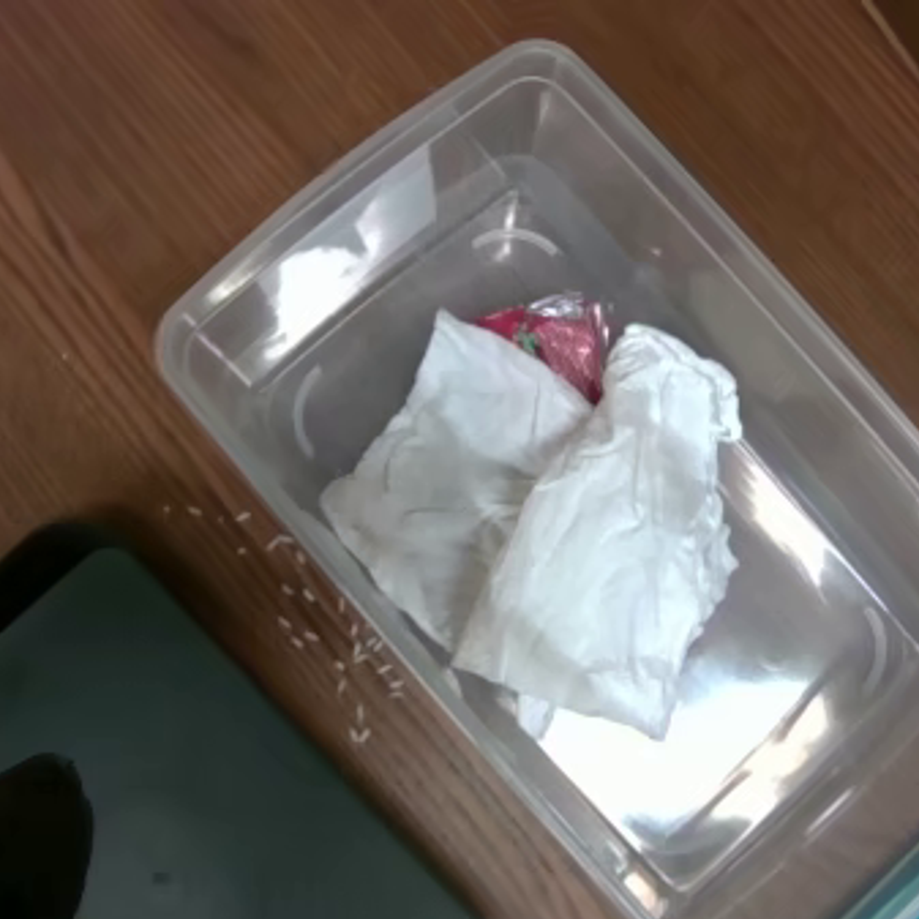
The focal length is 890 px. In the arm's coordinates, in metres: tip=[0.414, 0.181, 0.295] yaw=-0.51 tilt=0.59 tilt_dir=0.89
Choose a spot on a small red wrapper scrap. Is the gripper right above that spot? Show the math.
Small red wrapper scrap: pixel (557, 325)
Where the gripper would land: (441, 660)
Error right in the picture ≈ 0.049 m
Error up in the picture ≈ 0.141 m
Picture right, in the arm's axes = (cos(yaw), sin(yaw)) = (cos(-0.51), sin(-0.51)) = (0.873, -0.488)
Picture up, in the arm's axes = (-sin(yaw), cos(yaw)) = (0.488, 0.873)
Move = error right * picture right + error up * picture up = 0.049 * (0.873, -0.488) + 0.141 * (0.488, 0.873) = (0.112, 0.099) m
Goal = tip + move = (0.414, 0.181) + (0.112, 0.099) = (0.526, 0.280) m
Length of the move = sqrt(0.112^2 + 0.099^2) = 0.149 m
Lined up (within 0.02 m)? 0.149 >= 0.02, so no
